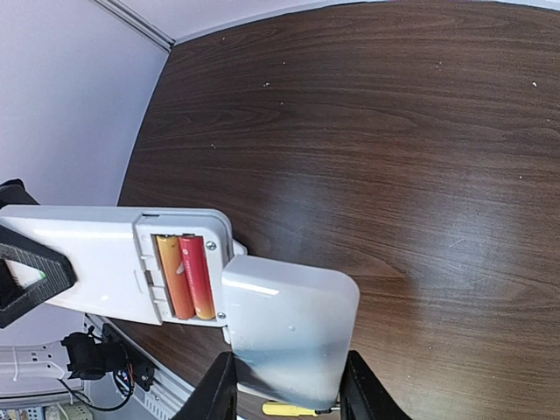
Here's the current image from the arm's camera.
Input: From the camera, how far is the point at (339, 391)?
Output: 6.7 centimetres
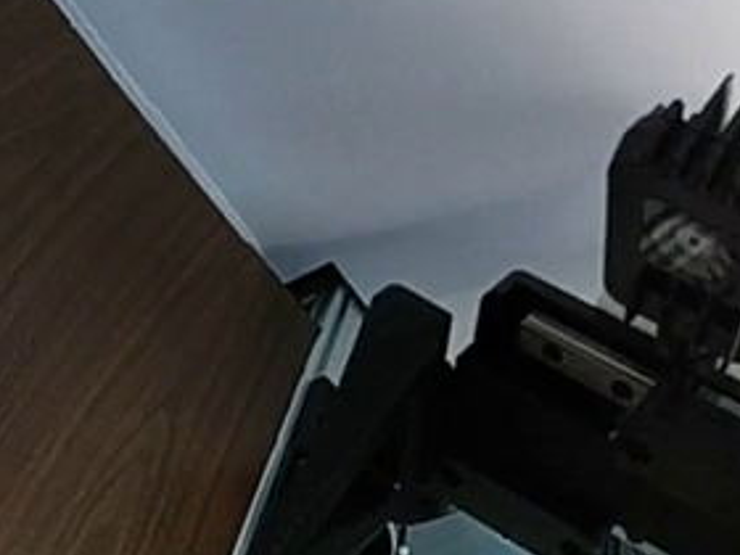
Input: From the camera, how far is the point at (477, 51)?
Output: 66.5 centimetres
